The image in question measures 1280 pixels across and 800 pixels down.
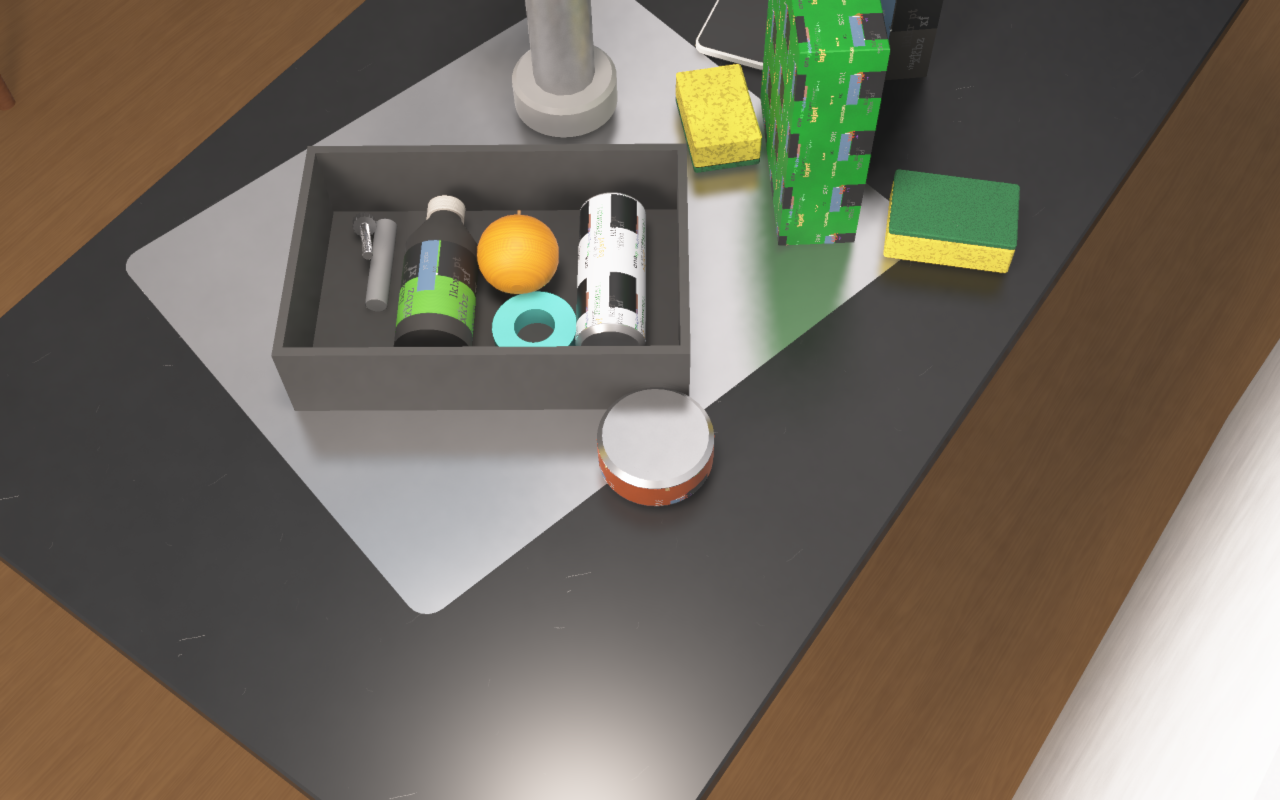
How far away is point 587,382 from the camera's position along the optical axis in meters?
1.023

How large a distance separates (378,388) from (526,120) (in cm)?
30.3

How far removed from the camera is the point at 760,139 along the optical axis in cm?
115.7

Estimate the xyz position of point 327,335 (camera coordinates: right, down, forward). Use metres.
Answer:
(-0.245, -0.051, 1.092)

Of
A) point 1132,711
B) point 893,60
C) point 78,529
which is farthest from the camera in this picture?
point 893,60

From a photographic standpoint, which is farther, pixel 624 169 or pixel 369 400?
pixel 624 169

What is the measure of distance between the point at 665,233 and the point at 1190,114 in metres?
1.314

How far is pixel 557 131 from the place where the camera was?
119.2cm

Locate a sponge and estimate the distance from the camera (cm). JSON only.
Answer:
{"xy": [718, 118], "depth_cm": 116.6}

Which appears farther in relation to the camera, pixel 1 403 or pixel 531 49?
pixel 531 49

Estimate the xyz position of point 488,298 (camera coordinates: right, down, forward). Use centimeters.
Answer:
(-12.1, -8.1, 110.8)

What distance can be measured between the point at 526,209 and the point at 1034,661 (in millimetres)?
893

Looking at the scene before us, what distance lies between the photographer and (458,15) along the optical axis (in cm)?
128.6

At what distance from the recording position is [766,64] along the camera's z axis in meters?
1.163

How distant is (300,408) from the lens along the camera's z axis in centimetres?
105.6

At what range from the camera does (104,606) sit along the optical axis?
38.43 inches

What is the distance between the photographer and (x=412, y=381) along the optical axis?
1023 millimetres

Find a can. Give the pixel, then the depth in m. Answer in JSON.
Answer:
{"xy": [655, 446], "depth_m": 0.997}

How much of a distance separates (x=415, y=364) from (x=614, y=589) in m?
0.216
